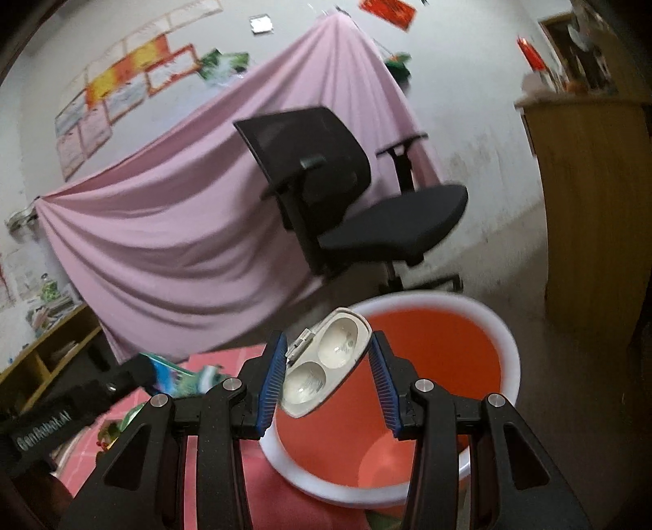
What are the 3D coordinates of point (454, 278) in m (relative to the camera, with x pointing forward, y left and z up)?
(1.006, -0.586, -0.027)

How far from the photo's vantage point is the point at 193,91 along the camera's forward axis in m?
0.791

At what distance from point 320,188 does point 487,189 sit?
1.091 metres

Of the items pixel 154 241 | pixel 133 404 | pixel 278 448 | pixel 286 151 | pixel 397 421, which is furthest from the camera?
pixel 154 241

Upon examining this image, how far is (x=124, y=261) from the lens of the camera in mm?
845

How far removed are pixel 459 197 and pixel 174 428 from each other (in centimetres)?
75.8

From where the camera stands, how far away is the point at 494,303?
85.8 cm

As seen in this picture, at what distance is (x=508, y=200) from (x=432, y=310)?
5.125ft

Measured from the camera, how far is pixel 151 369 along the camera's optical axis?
12.1cm

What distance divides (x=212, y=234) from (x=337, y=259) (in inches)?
22.30

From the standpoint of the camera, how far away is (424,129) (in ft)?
3.449

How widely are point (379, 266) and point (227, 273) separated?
0.707 m

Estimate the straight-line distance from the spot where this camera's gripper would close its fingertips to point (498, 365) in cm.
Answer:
17.7

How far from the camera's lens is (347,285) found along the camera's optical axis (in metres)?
1.184

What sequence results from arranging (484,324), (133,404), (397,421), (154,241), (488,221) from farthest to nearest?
(488,221), (154,241), (133,404), (484,324), (397,421)

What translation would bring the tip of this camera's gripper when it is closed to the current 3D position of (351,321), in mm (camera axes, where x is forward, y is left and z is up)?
(-16, -12, 14)

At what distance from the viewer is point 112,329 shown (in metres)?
0.834

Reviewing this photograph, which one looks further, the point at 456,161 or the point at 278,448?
the point at 456,161

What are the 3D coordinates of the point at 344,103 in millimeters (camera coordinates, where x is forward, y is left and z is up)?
(910, -91, 737)

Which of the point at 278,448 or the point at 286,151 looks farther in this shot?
the point at 286,151

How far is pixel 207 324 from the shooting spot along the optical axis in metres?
0.995

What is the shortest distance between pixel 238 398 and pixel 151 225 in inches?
42.40

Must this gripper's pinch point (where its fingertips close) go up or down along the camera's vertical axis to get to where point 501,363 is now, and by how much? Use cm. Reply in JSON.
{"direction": "down", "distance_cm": 4.6}

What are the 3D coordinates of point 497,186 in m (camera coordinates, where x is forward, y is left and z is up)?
(1.233, -1.103, 0.546)

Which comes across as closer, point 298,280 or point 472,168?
point 298,280

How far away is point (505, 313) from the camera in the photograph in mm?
778

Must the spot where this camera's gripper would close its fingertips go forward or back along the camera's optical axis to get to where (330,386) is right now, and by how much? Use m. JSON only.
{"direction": "back", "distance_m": 0.030}
